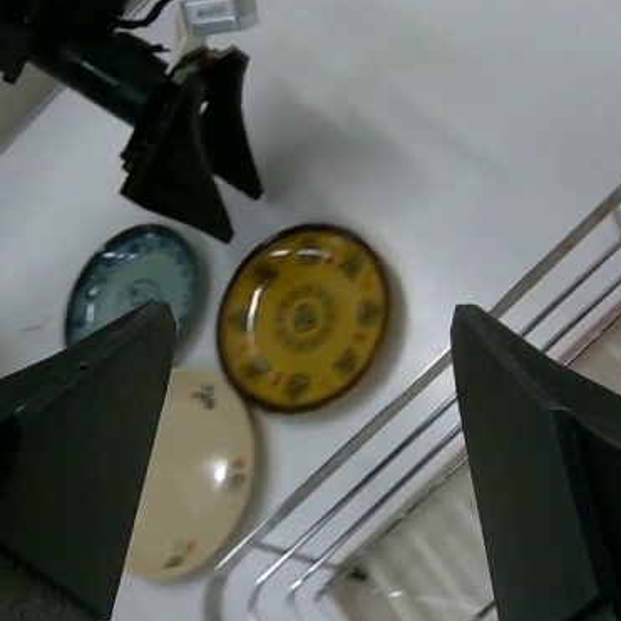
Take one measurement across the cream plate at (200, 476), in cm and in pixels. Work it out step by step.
True size ~ 14.3 cm
Opposite edges: (176, 577), (224, 380)
Size in the image = sqrt((224 - 176)**2 + (577 - 380)**2) = 203 px
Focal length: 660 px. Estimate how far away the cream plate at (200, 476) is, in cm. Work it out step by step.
Distance = focal length * true size / size in the image = 660 * 14.3 / 203 = 46.5 cm
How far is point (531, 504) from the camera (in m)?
0.088
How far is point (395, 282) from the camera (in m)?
0.493
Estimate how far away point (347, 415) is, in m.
0.465
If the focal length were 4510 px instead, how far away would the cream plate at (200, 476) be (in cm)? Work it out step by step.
Distance = focal length * true size / size in the image = 4510 * 14.3 / 203 = 317.7 cm
